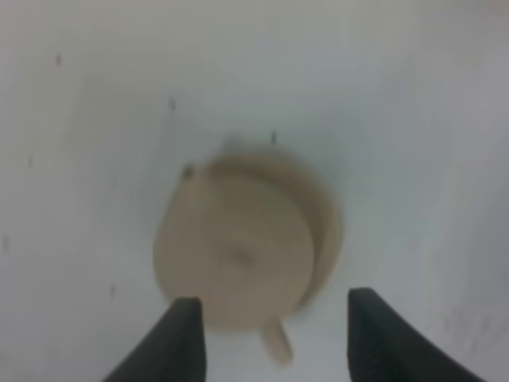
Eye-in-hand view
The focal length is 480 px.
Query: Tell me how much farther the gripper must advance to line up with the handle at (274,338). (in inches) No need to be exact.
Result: 6 inches
